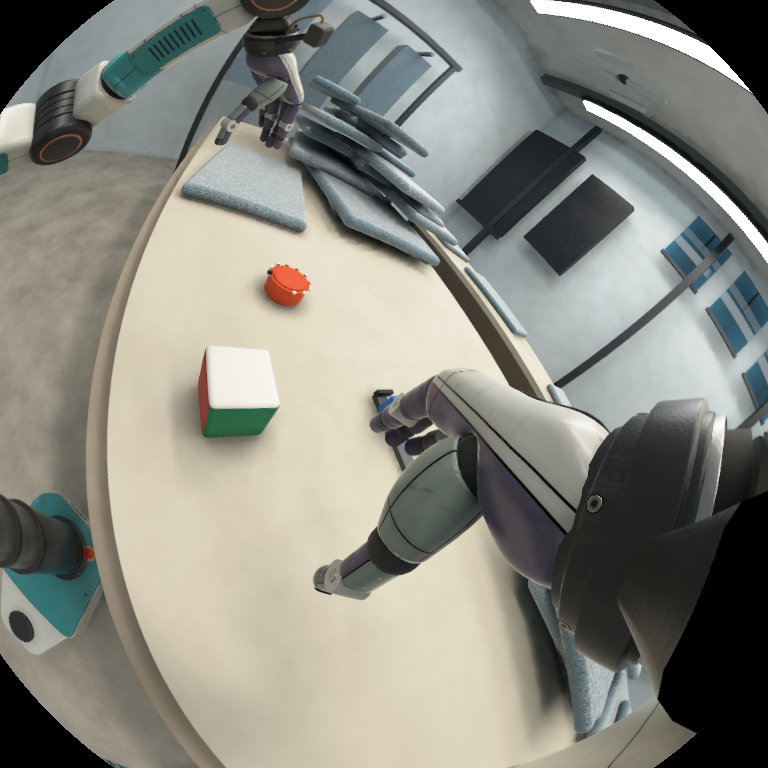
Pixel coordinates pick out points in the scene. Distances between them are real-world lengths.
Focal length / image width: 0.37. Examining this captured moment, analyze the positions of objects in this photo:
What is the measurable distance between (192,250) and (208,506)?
0.52 m

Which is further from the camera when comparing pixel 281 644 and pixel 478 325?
pixel 478 325

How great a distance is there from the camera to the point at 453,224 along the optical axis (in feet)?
14.48

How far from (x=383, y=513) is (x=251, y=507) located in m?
0.30

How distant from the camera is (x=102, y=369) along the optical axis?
0.29 m

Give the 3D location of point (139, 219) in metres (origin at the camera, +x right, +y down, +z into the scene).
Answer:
(-1.853, -1.247, 1.307)

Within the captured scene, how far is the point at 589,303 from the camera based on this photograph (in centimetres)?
290.0

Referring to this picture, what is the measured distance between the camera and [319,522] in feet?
1.17

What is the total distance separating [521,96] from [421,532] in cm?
546.4

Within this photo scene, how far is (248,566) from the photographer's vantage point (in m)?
0.26

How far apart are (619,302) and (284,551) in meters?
4.05

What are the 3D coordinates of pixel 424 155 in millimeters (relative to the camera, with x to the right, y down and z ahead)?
(195, -1100, 1043)

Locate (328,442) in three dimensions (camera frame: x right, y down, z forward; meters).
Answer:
(-0.090, 0.094, 0.444)

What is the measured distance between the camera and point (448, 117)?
105.14 inches

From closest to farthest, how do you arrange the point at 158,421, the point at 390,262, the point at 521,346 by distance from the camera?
the point at 158,421 < the point at 390,262 < the point at 521,346

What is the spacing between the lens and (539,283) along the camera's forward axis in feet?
11.16

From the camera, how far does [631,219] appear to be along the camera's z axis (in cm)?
228.0

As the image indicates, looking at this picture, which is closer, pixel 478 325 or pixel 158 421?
pixel 158 421

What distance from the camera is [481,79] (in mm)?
2100

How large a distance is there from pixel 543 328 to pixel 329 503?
3.88 meters

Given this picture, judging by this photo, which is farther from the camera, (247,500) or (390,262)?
(390,262)

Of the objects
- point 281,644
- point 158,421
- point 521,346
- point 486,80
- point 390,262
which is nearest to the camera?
point 281,644

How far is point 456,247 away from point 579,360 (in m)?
2.23
